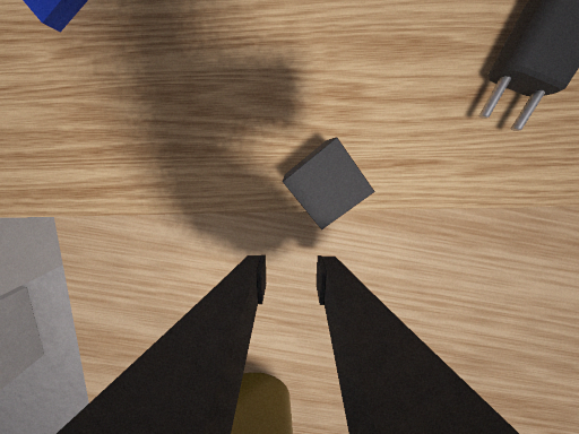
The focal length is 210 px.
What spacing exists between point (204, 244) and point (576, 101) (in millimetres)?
228

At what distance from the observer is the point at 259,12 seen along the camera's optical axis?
0.331ft

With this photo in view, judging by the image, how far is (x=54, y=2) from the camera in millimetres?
95

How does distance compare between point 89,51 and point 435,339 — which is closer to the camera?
point 89,51

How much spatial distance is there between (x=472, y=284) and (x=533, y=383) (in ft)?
0.413

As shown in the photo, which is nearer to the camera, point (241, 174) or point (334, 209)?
point (334, 209)

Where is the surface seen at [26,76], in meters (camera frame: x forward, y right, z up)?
(0.111, -0.141, 0.076)

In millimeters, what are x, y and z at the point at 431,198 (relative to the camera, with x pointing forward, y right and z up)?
(127, 87, 11)

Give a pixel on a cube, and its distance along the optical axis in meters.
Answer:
(328, 183), 0.095 meters

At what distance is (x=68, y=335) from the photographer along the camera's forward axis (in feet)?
4.350

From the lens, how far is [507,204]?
12.8 cm

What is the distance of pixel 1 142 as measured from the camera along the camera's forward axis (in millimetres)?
122

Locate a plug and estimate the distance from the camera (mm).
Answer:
(537, 55), 90 mm

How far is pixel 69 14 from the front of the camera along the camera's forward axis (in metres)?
0.101

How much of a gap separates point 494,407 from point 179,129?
13.41 inches

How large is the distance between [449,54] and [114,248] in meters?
0.231

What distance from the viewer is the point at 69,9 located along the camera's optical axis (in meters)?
0.099

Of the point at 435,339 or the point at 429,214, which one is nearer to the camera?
the point at 429,214

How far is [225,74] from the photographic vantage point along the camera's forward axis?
10.9 centimetres
